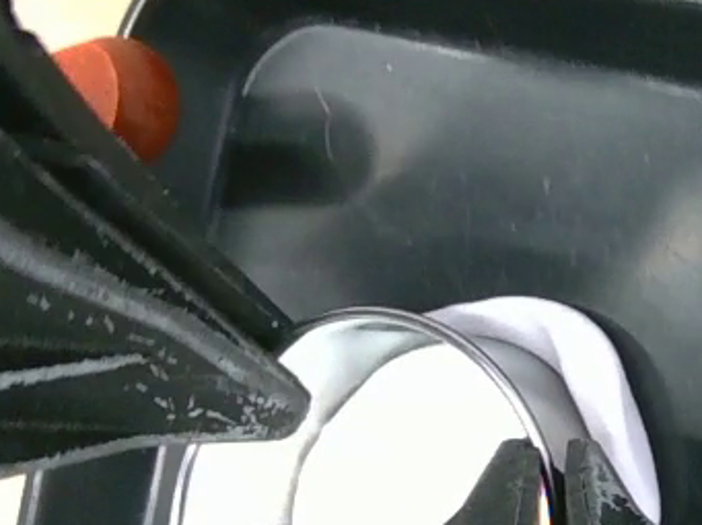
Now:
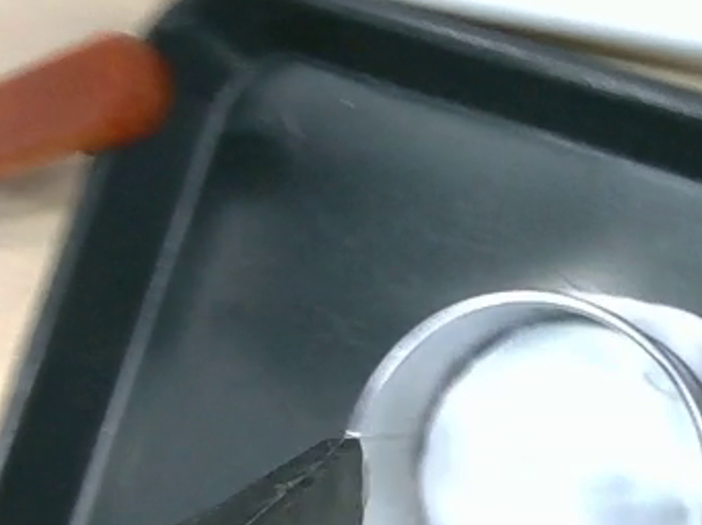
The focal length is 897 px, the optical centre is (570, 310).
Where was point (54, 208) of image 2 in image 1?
hidden
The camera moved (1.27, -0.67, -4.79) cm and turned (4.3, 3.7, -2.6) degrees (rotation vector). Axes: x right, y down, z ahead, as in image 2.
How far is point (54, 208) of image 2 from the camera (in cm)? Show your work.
In image 1: hidden, so can't triangulate
Depth by eye ≈ 27.6 cm
